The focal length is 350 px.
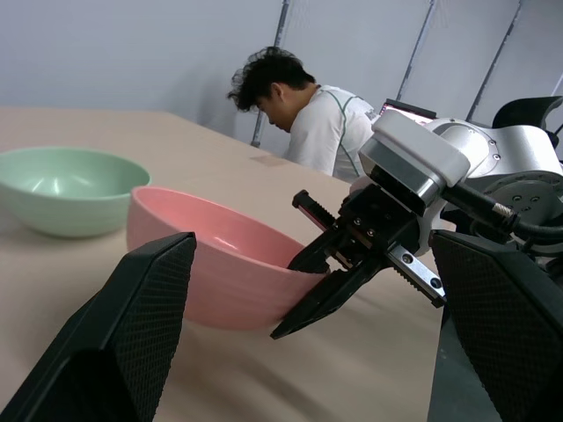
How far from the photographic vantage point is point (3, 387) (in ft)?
0.603

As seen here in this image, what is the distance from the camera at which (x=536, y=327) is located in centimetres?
6.1

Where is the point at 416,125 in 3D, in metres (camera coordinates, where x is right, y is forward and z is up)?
(0.060, 0.156, 0.040)

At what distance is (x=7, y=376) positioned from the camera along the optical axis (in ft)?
0.621

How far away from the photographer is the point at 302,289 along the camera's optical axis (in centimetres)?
19.3

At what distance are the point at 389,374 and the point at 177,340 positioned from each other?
227mm

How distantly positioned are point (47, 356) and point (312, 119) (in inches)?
37.12

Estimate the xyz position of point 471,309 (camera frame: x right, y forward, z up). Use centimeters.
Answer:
(4.4, 8.1, -2.3)

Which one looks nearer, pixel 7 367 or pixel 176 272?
pixel 176 272

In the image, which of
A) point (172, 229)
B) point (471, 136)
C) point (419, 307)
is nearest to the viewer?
point (172, 229)

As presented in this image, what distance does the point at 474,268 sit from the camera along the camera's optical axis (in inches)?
3.14

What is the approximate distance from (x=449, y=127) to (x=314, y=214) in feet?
0.352

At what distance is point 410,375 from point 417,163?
192 millimetres

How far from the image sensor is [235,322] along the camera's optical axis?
0.619 ft

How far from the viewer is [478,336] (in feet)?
0.256

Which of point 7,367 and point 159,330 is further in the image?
point 7,367

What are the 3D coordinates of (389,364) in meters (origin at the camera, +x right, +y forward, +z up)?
(0.084, 0.275, -0.120)

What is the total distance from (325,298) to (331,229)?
0.049 m

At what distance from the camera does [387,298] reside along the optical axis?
364mm

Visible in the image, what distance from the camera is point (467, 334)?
0.273ft

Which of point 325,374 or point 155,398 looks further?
point 325,374

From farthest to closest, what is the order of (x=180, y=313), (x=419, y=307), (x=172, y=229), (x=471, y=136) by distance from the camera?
(x=419, y=307) → (x=471, y=136) → (x=172, y=229) → (x=180, y=313)

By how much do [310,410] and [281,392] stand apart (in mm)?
21
